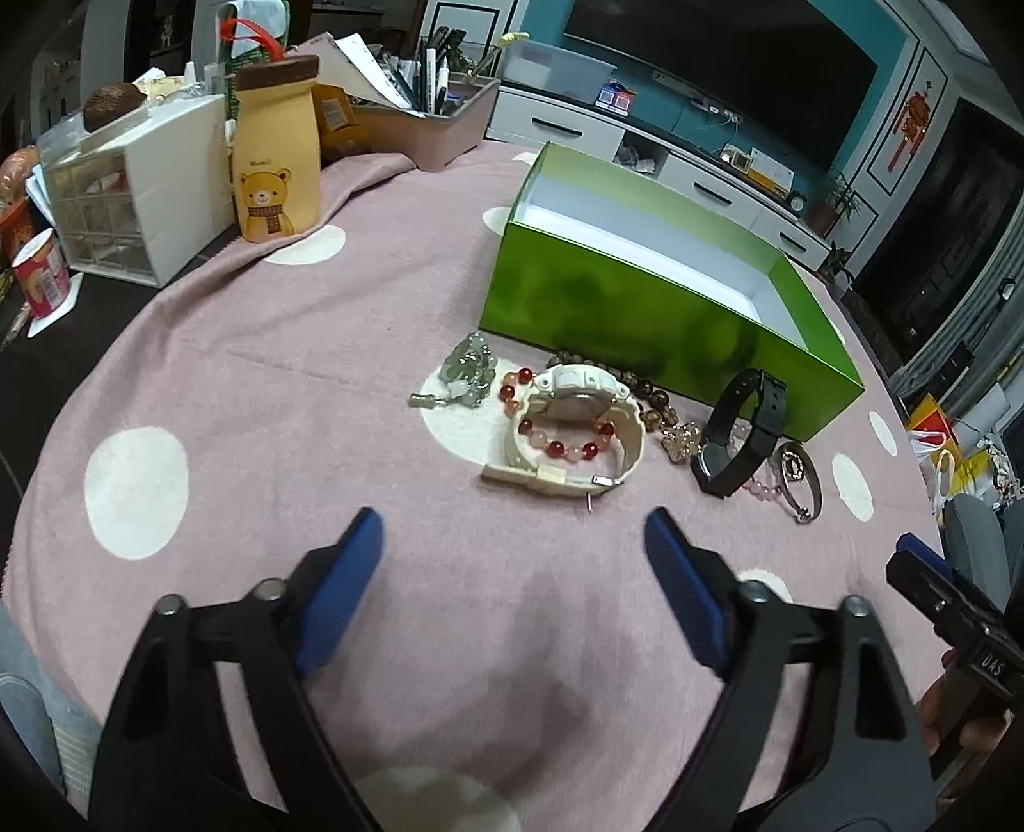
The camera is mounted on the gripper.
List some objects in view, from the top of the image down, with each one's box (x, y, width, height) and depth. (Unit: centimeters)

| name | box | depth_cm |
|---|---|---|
| yellow bear jar | [233, 56, 87, 187] | 19.0 |
| brown storage bin | [354, 76, 146, 96] | 33.9 |
| green box | [481, 143, 383, 298] | 18.3 |
| white wristwatch | [482, 364, 164, 132] | 17.7 |
| red bead bracelet | [498, 367, 117, 96] | 19.2 |
| black wristwatch | [691, 368, 95, 129] | 19.2 |
| silver bangle bracelet | [776, 441, 46, 83] | 23.7 |

